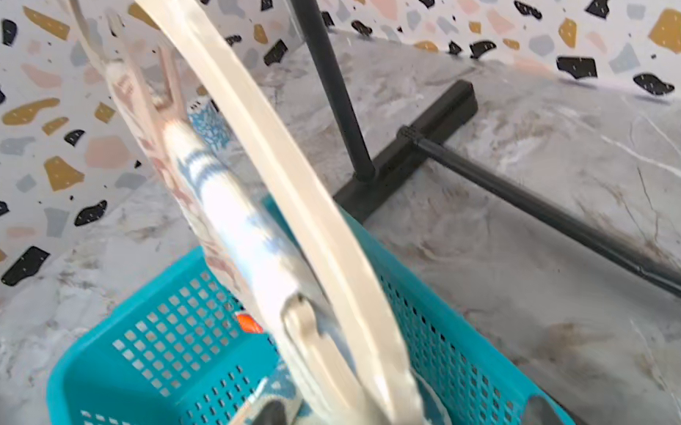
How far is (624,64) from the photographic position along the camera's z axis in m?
0.588

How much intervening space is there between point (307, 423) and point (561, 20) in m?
0.540

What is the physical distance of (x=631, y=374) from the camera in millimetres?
397

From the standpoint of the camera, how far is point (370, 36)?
87.3cm

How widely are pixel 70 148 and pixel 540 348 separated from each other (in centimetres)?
68.1

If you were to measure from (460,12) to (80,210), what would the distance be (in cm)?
63.6

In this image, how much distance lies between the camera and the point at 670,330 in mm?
405

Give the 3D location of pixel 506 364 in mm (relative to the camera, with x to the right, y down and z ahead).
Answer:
(113, 93, 332)

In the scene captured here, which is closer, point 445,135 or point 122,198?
point 445,135

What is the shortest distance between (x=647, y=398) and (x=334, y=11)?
30.03 inches

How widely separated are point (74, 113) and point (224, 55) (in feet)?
2.311

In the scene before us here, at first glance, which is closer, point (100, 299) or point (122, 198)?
point (100, 299)

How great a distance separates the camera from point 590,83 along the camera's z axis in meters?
0.632

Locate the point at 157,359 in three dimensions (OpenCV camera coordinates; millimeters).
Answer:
(-162, 121, 500)

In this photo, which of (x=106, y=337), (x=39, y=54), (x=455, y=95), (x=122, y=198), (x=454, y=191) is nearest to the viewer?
(x=106, y=337)

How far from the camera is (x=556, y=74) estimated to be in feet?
2.155

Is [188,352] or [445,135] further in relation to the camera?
[445,135]

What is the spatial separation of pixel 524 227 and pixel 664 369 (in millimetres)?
176

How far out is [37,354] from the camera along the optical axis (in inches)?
24.71

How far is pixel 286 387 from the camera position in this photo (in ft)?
1.404

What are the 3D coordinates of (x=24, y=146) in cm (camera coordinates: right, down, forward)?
(-41.8, -8.9, 72.2)

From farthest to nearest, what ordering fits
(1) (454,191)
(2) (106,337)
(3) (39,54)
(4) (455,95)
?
(3) (39,54) > (4) (455,95) > (1) (454,191) > (2) (106,337)

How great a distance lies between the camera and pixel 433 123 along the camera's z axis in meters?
0.608
